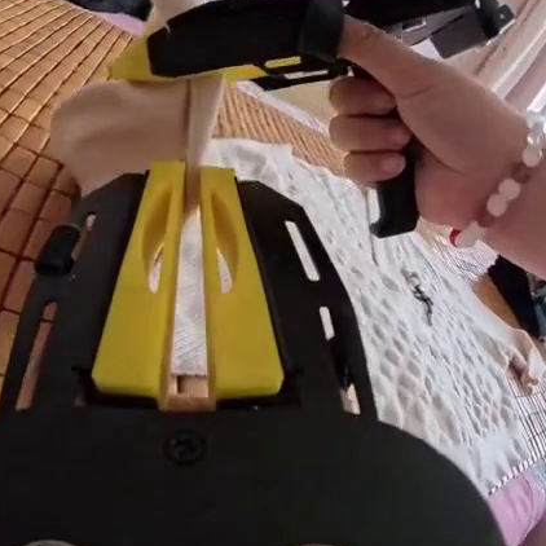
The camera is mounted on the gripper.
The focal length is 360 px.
Q: Along the viewing direction, how far away is the spot at pixel 96,22? Answer in cm.
A: 59.3 centimetres
Q: In terms of distance from the camera, does the spot at pixel 287,327 exceed the spot at pixel 80,56?
A: no
Q: Depth reading at the spot at pixel 7,16? Answer in cm.
A: 39.9 centimetres
Q: Along the viewing direction, how far away is the spot at pixel 390,254? Answer in cm.
A: 69.0 centimetres
Q: Quick one: depth of the spot at pixel 230,467? Answer in cm.
A: 5.4 centimetres
